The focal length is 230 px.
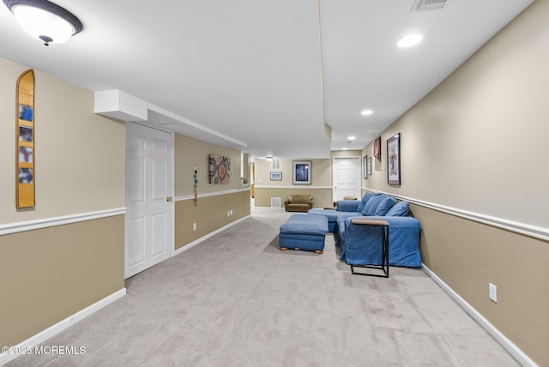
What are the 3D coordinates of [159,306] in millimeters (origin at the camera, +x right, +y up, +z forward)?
(-1133, -1209, 2301)

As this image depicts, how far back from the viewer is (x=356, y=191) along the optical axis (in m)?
8.62

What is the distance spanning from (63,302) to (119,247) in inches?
25.4

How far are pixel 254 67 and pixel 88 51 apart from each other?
44.6 inches

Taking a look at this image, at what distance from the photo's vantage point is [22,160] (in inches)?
68.6

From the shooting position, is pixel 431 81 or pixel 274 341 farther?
pixel 431 81

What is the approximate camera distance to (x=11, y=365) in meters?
1.59

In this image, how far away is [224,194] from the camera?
19.0 ft

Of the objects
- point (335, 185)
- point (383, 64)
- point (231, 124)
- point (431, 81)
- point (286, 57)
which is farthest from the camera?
point (335, 185)

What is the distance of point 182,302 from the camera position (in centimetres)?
237

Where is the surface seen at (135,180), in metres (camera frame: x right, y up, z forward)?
(-1.87, 0.04, 3.17)

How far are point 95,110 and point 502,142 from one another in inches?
137

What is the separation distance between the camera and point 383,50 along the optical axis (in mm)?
1917

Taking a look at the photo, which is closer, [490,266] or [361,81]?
[490,266]

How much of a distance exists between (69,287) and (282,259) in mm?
2518

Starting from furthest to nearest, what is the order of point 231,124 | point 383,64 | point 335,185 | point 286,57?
point 335,185 → point 231,124 → point 383,64 → point 286,57

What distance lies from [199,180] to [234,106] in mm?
2284

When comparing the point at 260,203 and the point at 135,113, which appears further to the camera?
the point at 260,203

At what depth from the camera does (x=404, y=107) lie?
11.5 ft

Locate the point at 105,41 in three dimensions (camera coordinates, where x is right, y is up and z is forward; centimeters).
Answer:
(-108, 90, 149)

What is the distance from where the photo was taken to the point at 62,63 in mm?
1756

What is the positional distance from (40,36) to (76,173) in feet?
4.05

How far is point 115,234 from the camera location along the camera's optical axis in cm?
248
